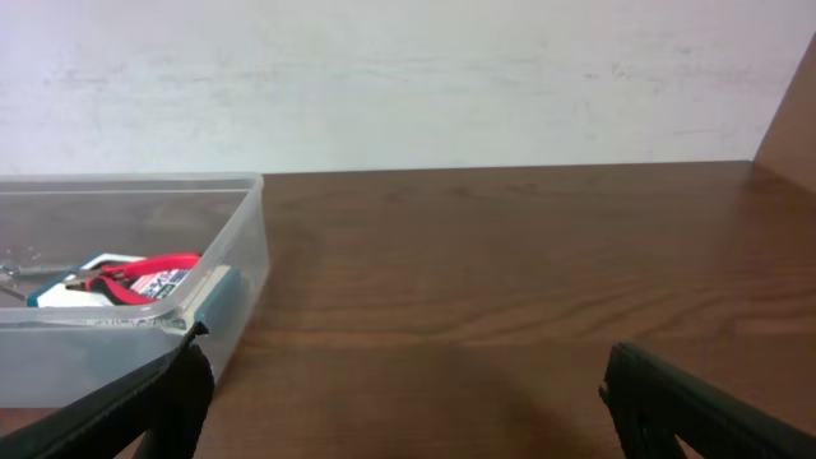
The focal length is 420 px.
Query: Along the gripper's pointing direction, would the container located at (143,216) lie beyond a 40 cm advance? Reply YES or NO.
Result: NO
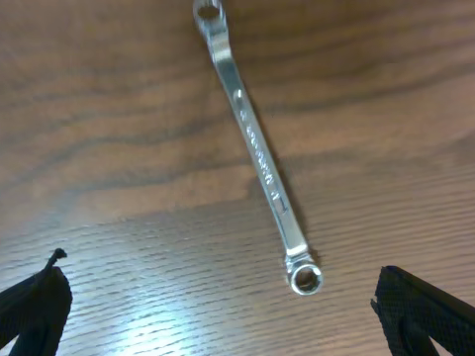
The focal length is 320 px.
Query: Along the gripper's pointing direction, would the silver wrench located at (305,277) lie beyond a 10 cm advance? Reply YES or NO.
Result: NO
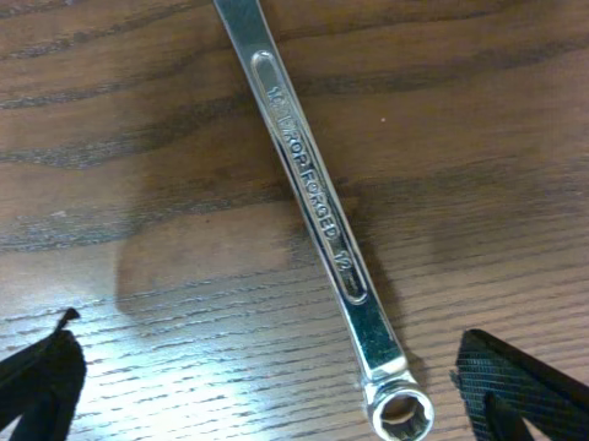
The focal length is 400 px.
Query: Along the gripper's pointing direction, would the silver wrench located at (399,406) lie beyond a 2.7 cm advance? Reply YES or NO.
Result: NO
